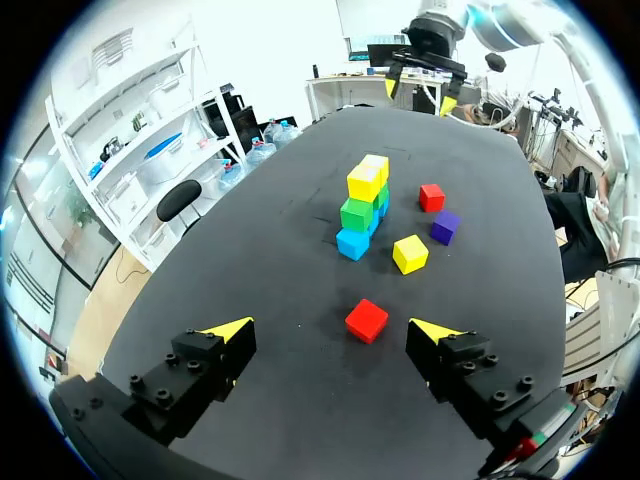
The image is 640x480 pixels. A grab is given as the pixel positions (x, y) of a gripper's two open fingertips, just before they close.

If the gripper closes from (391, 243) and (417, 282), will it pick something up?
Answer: Yes

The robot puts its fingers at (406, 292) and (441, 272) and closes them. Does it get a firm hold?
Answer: No

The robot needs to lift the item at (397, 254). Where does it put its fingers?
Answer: [[394, 238], [425, 283]]

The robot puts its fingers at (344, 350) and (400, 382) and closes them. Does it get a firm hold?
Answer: No

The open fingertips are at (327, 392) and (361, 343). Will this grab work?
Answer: No

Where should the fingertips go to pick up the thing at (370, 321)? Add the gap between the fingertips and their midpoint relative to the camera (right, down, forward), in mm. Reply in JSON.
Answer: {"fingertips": [[346, 311], [388, 339]], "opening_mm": 54, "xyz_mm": [38, 83, 204]}

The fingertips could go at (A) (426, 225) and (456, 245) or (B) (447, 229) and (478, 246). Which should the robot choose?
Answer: A

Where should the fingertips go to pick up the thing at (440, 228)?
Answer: [[427, 223], [459, 240]]

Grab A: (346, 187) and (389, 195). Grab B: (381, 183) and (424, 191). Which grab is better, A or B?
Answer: A

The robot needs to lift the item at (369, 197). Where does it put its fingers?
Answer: [[337, 188], [397, 198]]

